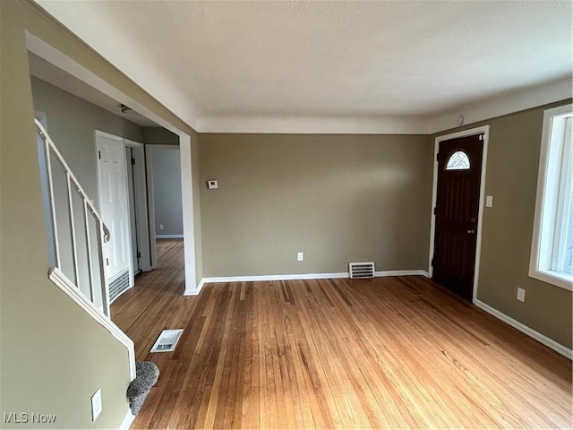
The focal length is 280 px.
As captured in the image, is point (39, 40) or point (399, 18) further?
point (399, 18)

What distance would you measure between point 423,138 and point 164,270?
4626mm

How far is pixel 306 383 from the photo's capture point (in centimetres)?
207

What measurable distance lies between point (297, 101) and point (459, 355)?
9.42ft

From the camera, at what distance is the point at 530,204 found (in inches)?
107

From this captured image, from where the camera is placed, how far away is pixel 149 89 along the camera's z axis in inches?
84.0

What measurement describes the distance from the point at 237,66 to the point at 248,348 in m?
2.32

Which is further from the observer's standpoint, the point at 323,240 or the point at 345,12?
the point at 323,240

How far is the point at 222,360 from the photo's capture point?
7.66 feet

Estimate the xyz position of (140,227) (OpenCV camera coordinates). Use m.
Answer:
(-2.30, 0.20, 4.45)

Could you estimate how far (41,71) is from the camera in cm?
218

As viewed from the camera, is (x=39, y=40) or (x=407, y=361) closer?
(x=39, y=40)

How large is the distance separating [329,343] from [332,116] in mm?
2809

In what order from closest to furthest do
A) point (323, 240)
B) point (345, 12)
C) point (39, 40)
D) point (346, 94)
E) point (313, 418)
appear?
point (39, 40)
point (345, 12)
point (313, 418)
point (346, 94)
point (323, 240)

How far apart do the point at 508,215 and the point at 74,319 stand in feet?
12.1

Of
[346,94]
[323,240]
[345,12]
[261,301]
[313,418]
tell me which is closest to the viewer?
[345,12]

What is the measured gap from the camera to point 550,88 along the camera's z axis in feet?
8.15

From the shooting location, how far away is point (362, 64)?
82.4 inches

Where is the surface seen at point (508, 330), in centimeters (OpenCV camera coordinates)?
(220, 114, 280)

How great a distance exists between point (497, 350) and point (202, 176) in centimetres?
378

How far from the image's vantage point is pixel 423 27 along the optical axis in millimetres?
1579

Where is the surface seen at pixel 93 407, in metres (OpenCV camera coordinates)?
(-0.95, 0.94, 1.39)

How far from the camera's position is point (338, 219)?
4.21 metres
